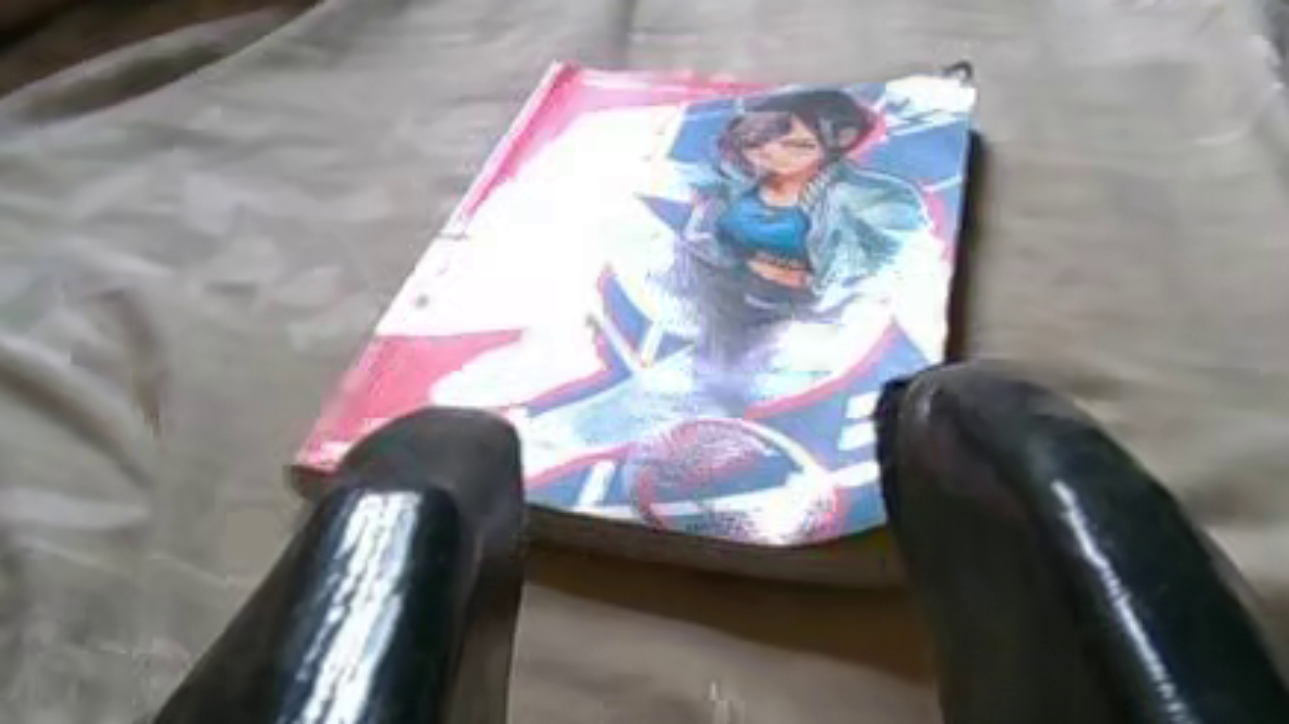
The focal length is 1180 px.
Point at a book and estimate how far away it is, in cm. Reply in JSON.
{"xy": [669, 307], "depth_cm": 31.1}
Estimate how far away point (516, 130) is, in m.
0.386
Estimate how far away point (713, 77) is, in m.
0.419
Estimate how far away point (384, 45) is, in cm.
44.5
